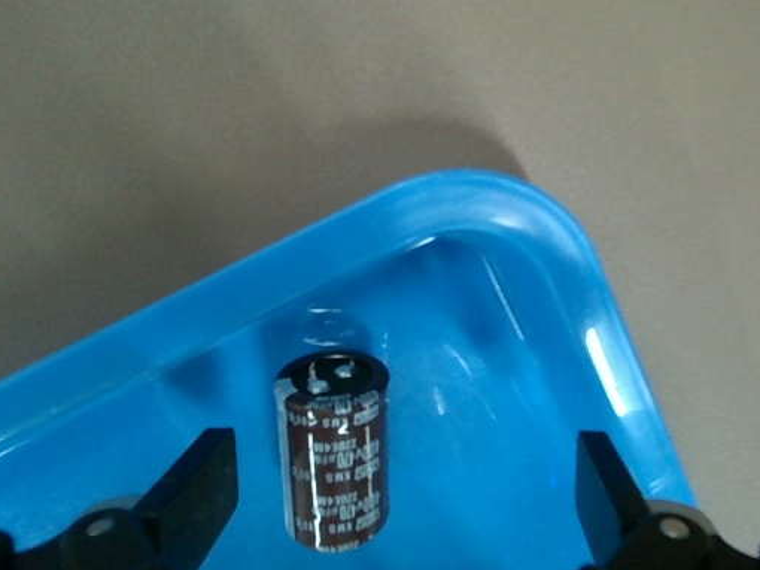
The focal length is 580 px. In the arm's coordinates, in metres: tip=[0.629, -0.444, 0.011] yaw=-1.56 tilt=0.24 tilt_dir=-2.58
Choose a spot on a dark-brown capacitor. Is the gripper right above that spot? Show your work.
Dark-brown capacitor: pixel (336, 452)
Going straight down, the gripper lands at: (403, 431)
Error right in the picture ≈ -0.019 m
Error up in the picture ≈ 0.013 m, ignoring height (the point only appears below the landing spot because of the viewpoint)
Picture right, in the arm's axes = (cos(yaw), sin(yaw)) = (cos(-1.56), sin(-1.56)) = (0.011, -1.000)
Picture up, in the arm's axes = (-sin(yaw), cos(yaw)) = (1.000, 0.011)
Move = error right × picture right + error up × picture up = -0.019 × (0.011, -1.000) + 0.013 × (1.000, 0.011) = (0.013, 0.019) m
Goal = tip + move = (0.629, -0.444) + (0.013, 0.019) = (0.642, -0.425) m
Distance to move = √(0.013² + 0.019²) = 0.023 m
Lined up (within 0.02 m)? 0.023 ≥ 0.02, so no
